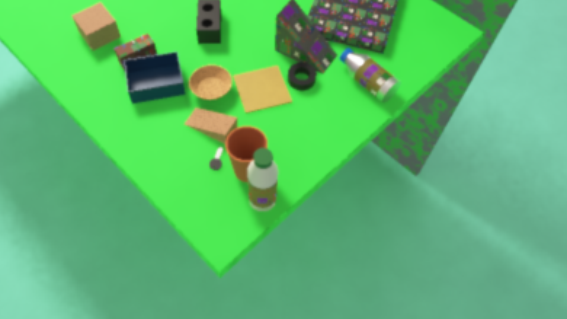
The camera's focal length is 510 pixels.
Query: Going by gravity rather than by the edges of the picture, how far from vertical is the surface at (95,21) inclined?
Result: about 89 degrees
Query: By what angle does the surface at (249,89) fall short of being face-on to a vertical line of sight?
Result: about 0 degrees
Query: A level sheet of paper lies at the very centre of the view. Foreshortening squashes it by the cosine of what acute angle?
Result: about 30 degrees
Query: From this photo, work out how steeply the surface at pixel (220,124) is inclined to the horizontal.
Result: about 19 degrees
